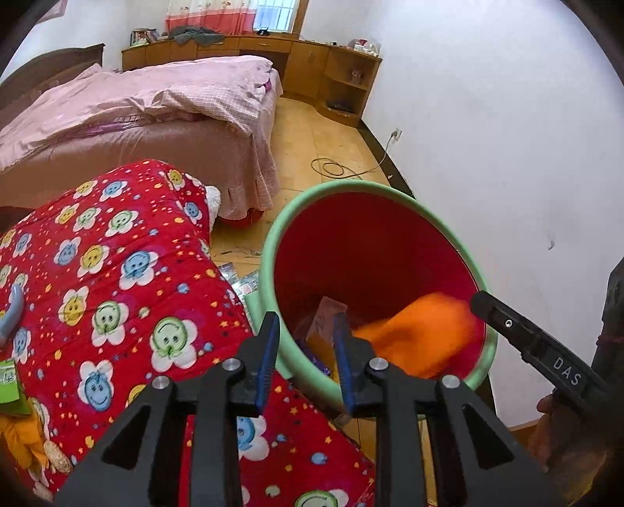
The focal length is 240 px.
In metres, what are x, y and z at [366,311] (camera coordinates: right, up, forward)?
(0.101, -0.095, 0.409)

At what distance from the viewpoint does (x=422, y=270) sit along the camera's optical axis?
30.4 cm

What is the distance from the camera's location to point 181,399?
0.062 meters

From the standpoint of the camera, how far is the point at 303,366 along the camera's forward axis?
14.5cm

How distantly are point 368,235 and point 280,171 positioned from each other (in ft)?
3.780

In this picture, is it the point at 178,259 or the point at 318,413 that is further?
the point at 178,259

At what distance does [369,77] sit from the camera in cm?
177.5

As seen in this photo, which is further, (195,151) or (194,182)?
(195,151)

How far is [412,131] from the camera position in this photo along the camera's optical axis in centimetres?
125.2

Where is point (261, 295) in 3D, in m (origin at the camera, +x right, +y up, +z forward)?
(-0.035, -0.028, 0.173)

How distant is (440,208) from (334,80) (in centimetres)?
184.1

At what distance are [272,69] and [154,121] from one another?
1.541 m

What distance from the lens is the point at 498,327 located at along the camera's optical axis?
12.1cm

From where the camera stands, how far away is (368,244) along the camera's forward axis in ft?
1.057

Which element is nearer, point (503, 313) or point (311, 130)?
point (503, 313)

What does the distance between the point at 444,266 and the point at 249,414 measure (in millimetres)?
287

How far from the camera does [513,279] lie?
614mm

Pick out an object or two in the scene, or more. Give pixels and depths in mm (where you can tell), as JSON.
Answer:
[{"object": "red smiley-flower quilt", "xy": [117, 281], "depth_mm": 148}, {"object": "green-rimmed red bin", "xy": [441, 234], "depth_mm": 265}, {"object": "pink bed", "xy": [156, 101], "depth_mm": 523}, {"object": "wooden cabinet", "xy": [312, 66], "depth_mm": 2076}, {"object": "wad", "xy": [421, 335]}]
